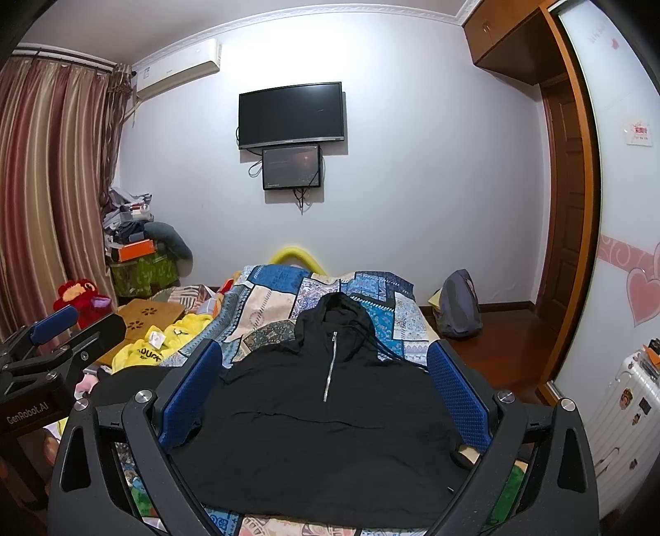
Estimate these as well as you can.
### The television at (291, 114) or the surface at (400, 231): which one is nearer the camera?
television at (291, 114)

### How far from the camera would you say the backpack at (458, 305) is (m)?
1.54

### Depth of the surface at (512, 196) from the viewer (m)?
1.51

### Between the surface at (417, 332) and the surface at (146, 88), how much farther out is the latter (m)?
0.56

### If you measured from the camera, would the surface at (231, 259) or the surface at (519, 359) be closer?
surface at (519, 359)

